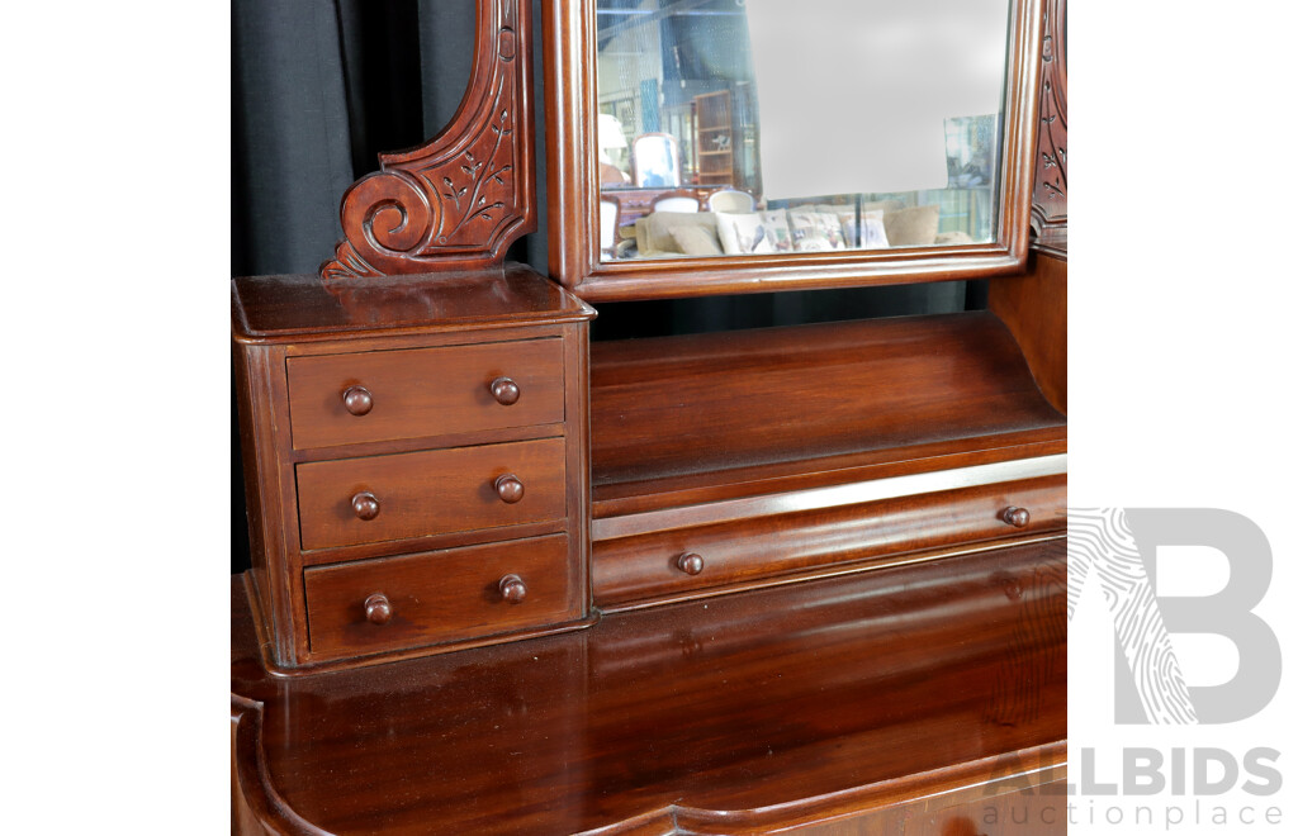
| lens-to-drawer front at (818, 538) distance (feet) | 6.0 |
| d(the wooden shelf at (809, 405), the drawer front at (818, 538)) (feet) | 0.6 |
